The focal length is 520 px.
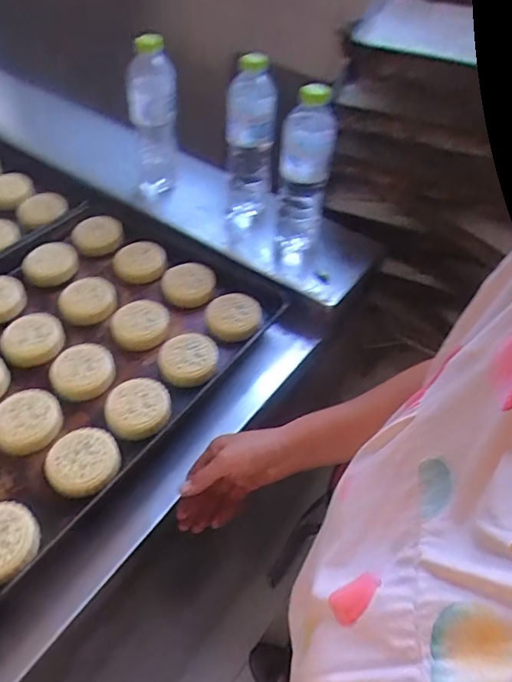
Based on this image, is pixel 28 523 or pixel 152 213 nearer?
pixel 28 523

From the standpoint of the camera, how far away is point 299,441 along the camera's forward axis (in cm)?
55.0

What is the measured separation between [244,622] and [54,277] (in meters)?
0.916

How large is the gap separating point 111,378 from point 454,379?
1.479ft

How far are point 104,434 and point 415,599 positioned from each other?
41.1cm

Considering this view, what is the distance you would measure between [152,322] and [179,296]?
71 mm

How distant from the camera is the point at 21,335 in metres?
0.671

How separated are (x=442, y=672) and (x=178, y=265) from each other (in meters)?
0.657

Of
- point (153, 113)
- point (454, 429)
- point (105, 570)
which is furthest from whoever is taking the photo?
point (153, 113)

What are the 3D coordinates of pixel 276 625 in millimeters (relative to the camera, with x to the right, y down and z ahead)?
(49, 688, 1259)

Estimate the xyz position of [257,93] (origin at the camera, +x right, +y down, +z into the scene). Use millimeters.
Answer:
(2, -354, 744)

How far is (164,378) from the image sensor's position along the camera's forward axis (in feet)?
2.172

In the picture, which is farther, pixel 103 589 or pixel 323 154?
pixel 323 154

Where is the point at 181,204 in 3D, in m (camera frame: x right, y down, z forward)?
(-0.127, -0.233, 0.885)

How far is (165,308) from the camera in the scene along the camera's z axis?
0.728m

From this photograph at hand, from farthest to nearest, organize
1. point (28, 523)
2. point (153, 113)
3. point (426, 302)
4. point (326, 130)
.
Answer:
1. point (426, 302)
2. point (153, 113)
3. point (326, 130)
4. point (28, 523)

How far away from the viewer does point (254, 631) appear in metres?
1.238

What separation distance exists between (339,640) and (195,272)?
1.908 feet

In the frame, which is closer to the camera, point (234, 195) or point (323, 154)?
point (323, 154)

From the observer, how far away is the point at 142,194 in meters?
0.919

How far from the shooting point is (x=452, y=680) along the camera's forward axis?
19.8 centimetres

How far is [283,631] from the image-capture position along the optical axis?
49.24 inches

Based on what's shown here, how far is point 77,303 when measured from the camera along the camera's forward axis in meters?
0.730
